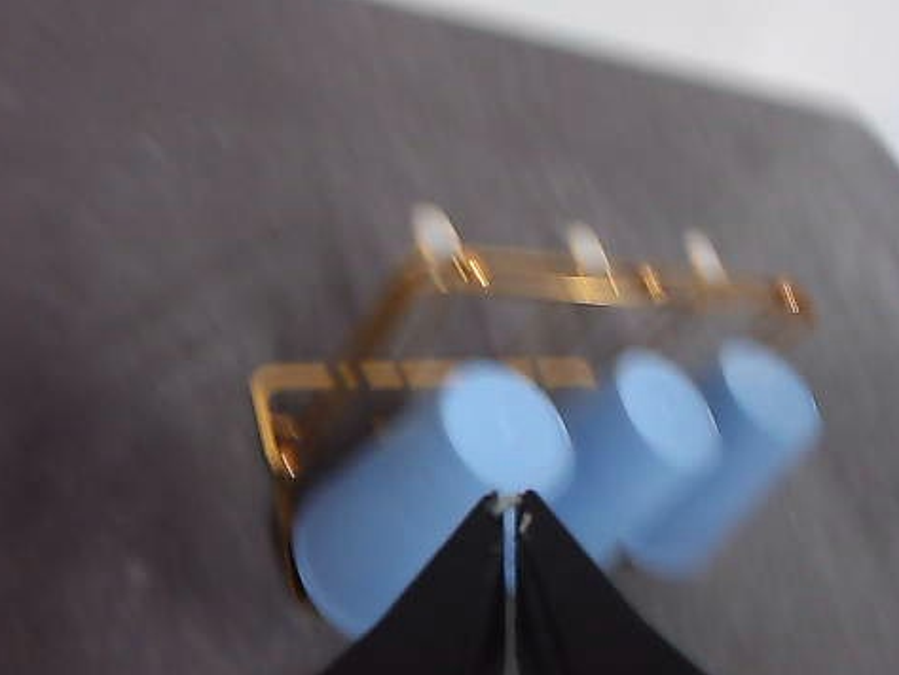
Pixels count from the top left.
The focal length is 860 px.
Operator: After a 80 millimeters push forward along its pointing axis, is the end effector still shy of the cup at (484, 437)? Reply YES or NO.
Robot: YES
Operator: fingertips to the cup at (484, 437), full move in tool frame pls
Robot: 10 millimeters left, 79 millimeters down, 170 millimeters forward
